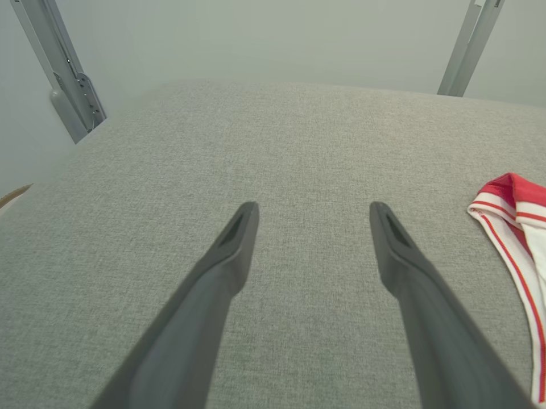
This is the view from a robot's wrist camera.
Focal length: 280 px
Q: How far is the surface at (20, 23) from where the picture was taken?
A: ~22.5 inches
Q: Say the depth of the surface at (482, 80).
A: ~25.1 inches
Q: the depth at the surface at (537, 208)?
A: ~7.5 inches
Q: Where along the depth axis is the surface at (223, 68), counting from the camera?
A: ~28.4 inches
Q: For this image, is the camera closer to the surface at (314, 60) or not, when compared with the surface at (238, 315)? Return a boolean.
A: False
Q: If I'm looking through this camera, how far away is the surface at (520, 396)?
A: ~1.7 inches
